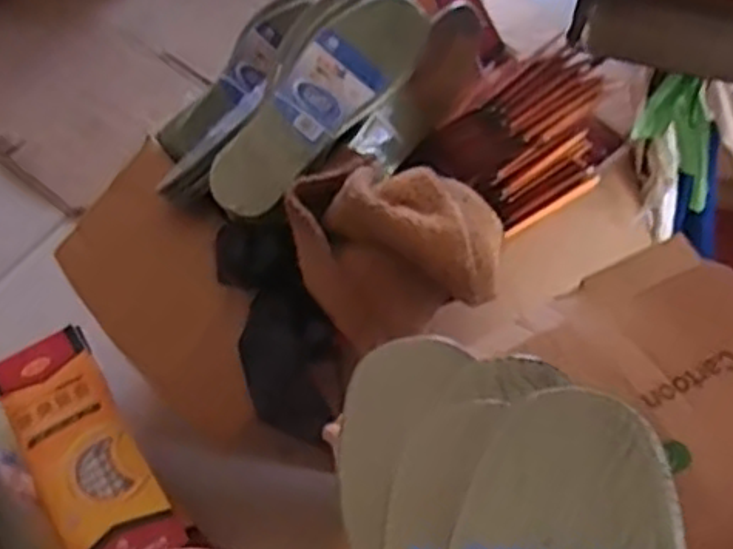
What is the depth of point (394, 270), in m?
0.650
